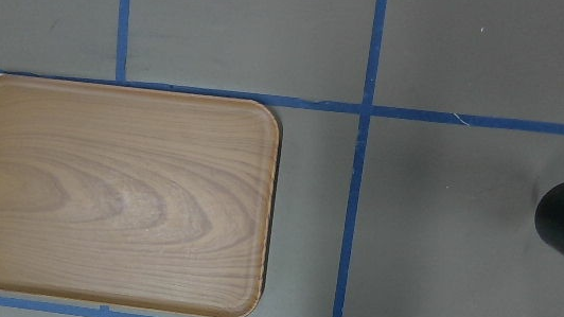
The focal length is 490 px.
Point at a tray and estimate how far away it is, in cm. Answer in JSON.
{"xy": [124, 196], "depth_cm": 50.5}
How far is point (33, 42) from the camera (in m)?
0.490
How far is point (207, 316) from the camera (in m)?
0.516
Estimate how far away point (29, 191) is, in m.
0.510
